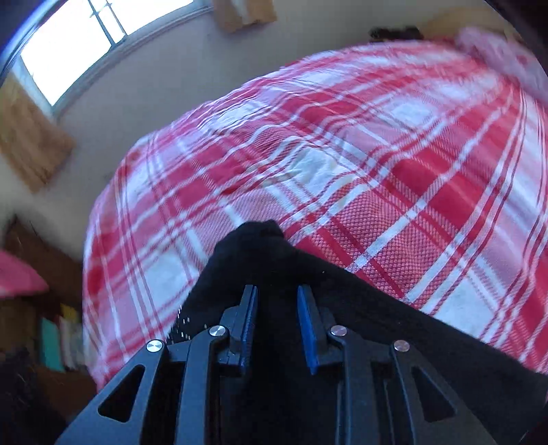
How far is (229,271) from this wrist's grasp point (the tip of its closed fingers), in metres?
0.034

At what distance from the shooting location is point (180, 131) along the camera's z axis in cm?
29.9

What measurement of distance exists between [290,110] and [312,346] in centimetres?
25.2

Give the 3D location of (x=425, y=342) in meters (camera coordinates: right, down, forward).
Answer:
(0.084, 0.060, 0.085)

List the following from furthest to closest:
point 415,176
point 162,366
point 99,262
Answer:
point 99,262 → point 415,176 → point 162,366

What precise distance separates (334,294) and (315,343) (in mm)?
45

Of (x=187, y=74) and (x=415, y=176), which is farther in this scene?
(x=187, y=74)

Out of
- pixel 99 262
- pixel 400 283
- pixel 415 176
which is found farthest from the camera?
pixel 99 262

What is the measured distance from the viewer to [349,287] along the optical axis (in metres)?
0.112

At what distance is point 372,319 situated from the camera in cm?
9.8

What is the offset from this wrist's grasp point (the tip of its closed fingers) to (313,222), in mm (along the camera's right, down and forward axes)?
(26, -46, 21)

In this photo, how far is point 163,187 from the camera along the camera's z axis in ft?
0.724

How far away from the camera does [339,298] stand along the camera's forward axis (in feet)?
0.361

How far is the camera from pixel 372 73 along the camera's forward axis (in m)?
0.252

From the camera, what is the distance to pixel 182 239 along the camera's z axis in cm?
17.4

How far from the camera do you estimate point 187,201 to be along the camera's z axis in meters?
0.196

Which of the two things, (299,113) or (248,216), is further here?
(299,113)

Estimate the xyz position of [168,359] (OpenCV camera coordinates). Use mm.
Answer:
(-41, 47, 62)

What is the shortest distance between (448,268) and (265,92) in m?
0.331

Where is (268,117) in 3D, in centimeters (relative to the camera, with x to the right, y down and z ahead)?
(-1.0, -14.6, 23.2)

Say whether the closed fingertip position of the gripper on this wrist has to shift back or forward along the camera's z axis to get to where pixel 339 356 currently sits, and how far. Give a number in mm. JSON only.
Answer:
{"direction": "back", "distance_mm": 64}

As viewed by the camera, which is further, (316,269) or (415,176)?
(415,176)

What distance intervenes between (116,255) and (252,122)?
0.234 m

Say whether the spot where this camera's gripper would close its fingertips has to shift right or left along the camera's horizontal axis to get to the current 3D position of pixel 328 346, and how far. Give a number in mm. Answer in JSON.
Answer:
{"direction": "right", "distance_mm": 19}

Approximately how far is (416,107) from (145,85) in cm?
118.0

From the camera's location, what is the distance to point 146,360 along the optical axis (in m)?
0.055

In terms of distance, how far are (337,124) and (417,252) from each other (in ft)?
0.508
